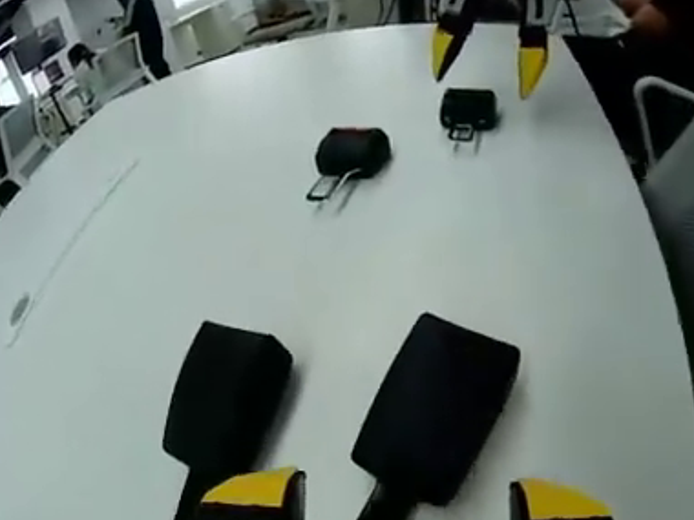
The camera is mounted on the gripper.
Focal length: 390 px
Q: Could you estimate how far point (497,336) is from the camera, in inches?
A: The depth is 7.2 in.
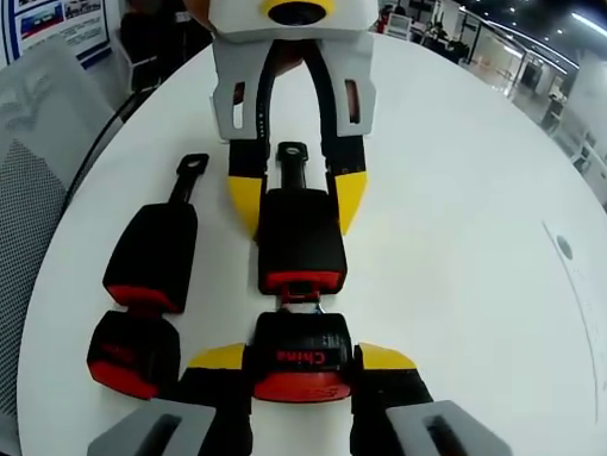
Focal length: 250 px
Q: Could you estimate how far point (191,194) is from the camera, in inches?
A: The depth is 8.0 in.
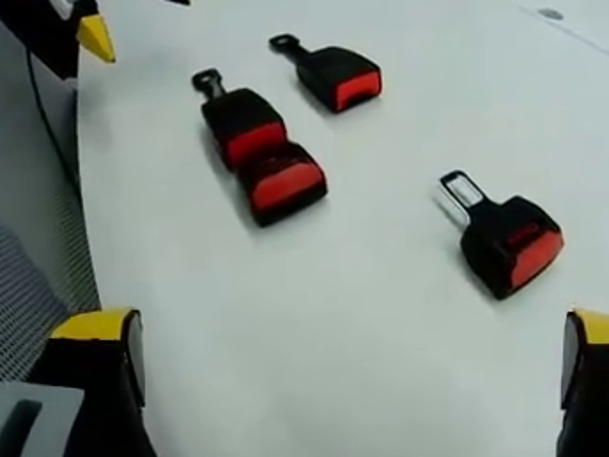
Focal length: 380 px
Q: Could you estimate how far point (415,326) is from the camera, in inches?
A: The depth is 7.8 in.
